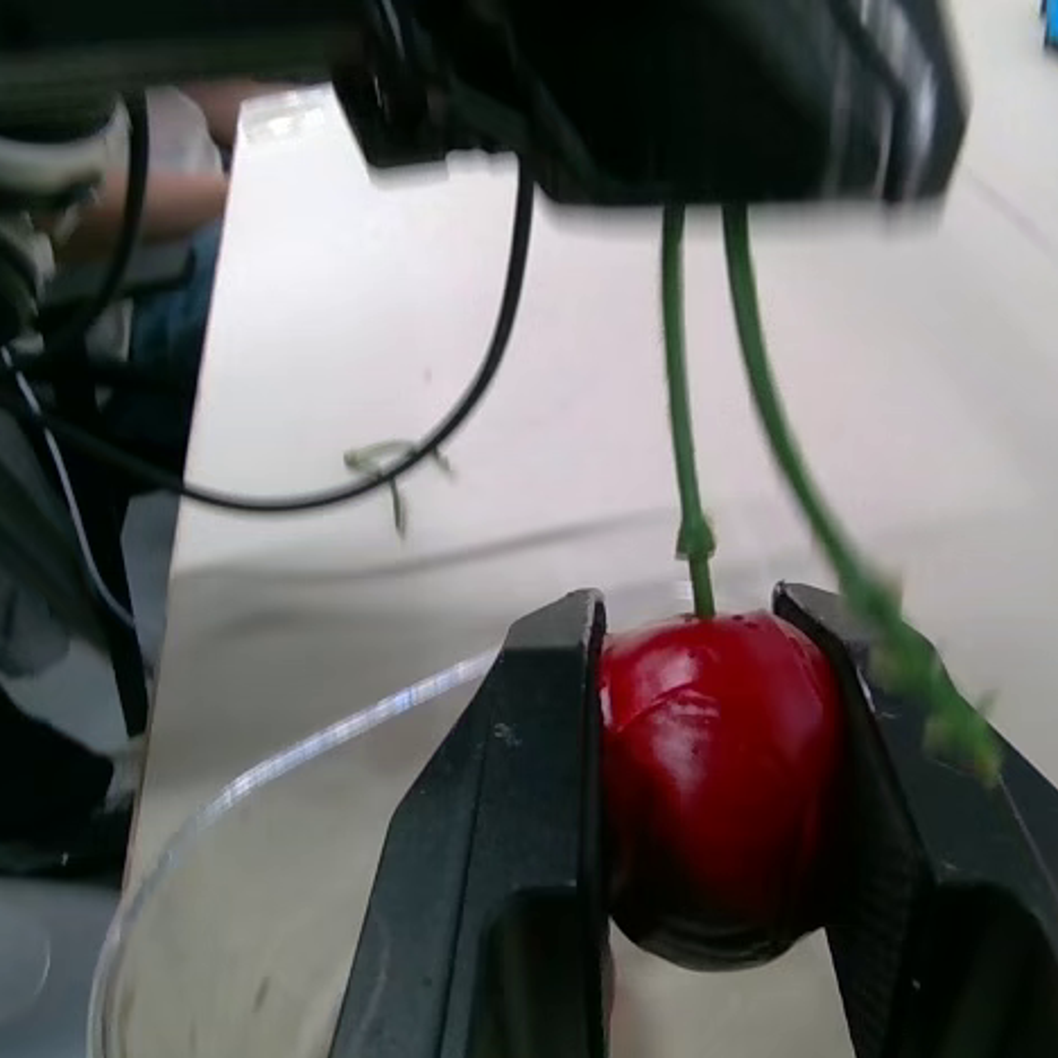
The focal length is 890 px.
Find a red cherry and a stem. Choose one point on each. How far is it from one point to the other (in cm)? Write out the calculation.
Red cherry: pixel (720, 706), depth ~ 7.1 cm
Stem: pixel (946, 735), depth ~ 6.7 cm
Difference across the image ~ 1.7 cm
Depth difference = 7.1 - 6.7 = 0.4 cm
Distance = sqrt(difference across the image**2 + depth difference**2) = sqrt(1.7**2 + 0.4**2) = 1.7 cm
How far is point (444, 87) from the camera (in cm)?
9.7
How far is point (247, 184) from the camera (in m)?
0.53
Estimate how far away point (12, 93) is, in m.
0.10
